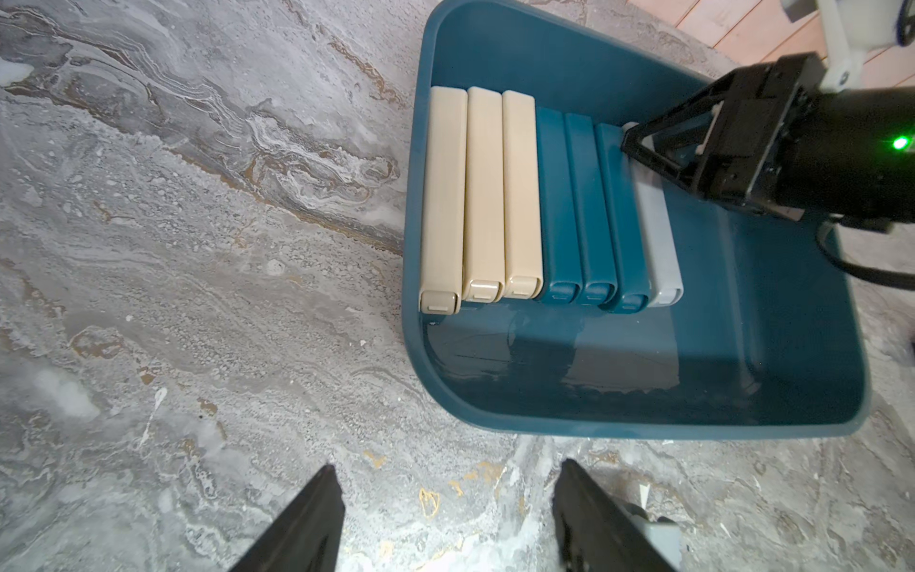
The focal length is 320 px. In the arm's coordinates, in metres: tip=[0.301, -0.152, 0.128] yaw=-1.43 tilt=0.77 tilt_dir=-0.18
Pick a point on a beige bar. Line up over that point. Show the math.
Beige bar: at (446, 141)
Spot straight below the gripper: (396, 424)
Offset right in the image ≈ 0.019 m
Offset up in the image ≈ 0.163 m
Image right, in the arm's axes = (cos(yaw), sin(yaw)) = (cos(-1.43), sin(-1.43)) = (0.140, -0.990)
Image up, in the arm's axes = (-sin(yaw), cos(yaw)) = (0.990, 0.140)
Move = offset right × image right + offset up × image up = 0.019 × (0.140, -0.990) + 0.163 × (0.990, 0.140) = (0.164, 0.004) m
Goal = tip + move = (0.301, -0.152) + (0.164, 0.004) = (0.465, -0.148) m
Length of the move = √(0.164² + 0.004²) = 0.164 m
Lined up to begin with (within 0.02 m)? 0.164 ≥ 0.02, so no
